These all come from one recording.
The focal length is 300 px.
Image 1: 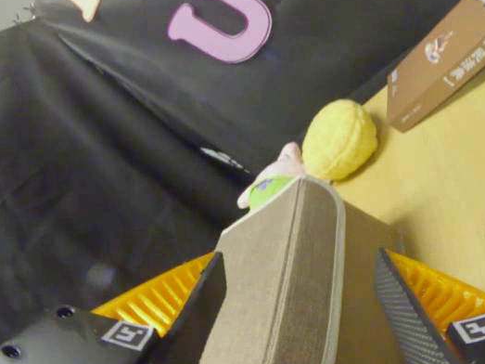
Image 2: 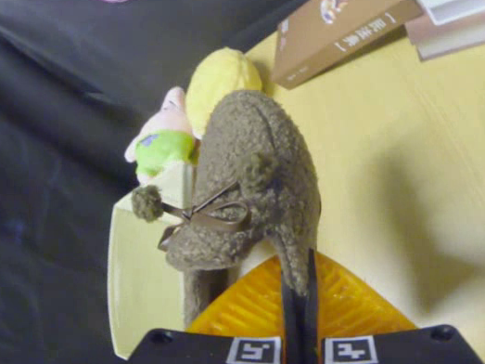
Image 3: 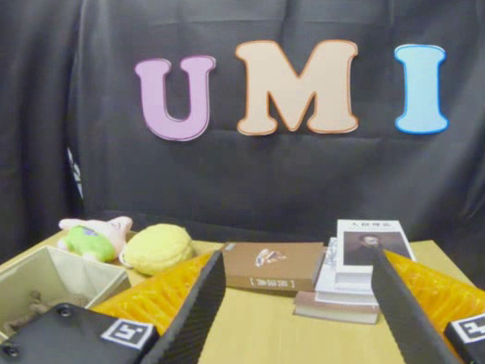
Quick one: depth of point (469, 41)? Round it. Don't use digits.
sixty-five centimetres
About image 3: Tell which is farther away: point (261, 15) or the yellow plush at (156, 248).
point (261, 15)
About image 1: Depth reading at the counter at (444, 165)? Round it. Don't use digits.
thirty-five centimetres
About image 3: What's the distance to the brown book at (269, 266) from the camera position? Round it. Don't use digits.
sixty-three centimetres
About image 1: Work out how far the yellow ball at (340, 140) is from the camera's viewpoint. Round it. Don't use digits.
fifty centimetres
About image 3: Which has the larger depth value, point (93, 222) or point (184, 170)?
point (184, 170)
